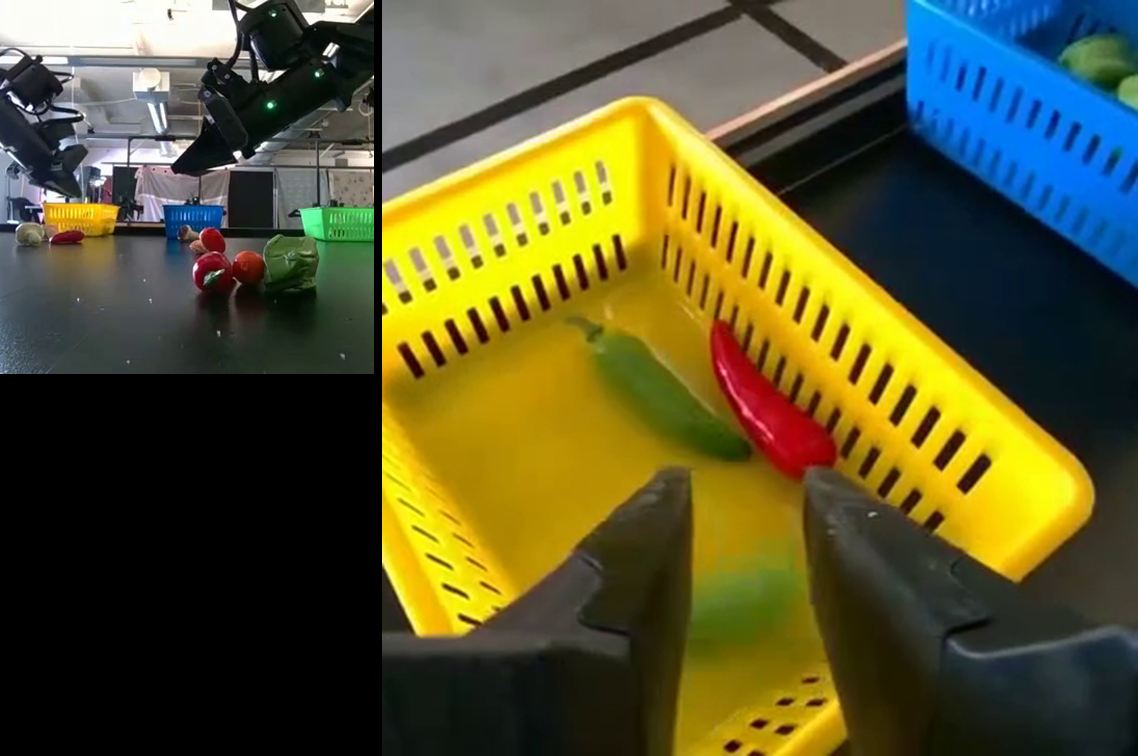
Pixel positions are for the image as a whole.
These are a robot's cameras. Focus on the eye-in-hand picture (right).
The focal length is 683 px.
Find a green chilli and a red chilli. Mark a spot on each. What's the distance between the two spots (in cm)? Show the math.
Green chilli: pixel (652, 393), depth ≈ 19.1 cm
Red chilli: pixel (767, 410), depth ≈ 18.2 cm
Gap in the image plane ≈ 3.2 cm
Depth gap = 19.1 − 18.2 = 0.9 cm
Straight-line distance = √(gap in the image plane² + depth gap²) = √(3.2² + 0.9²) = 3.3 cm
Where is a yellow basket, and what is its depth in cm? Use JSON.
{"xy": [523, 253], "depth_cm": 19.5}
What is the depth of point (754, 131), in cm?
24.6
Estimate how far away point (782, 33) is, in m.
1.907
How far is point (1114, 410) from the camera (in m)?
0.193
